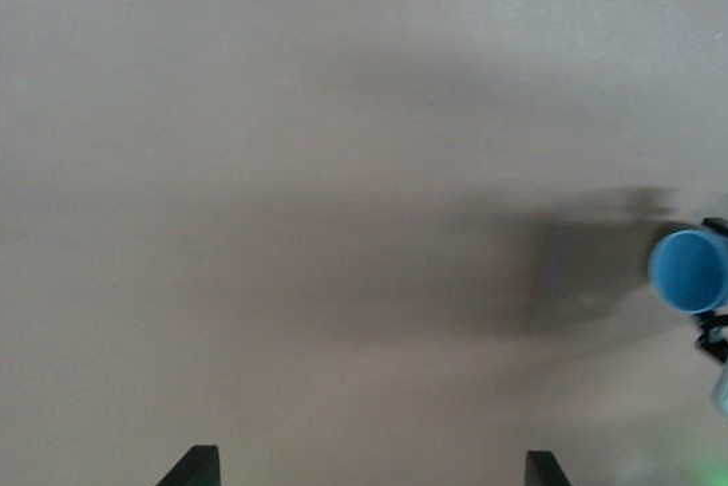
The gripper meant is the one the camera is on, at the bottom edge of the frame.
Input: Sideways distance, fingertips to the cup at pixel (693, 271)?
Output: About 28.7 cm to the right, I think.
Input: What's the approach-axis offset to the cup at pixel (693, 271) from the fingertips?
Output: Approximately 33.8 cm.
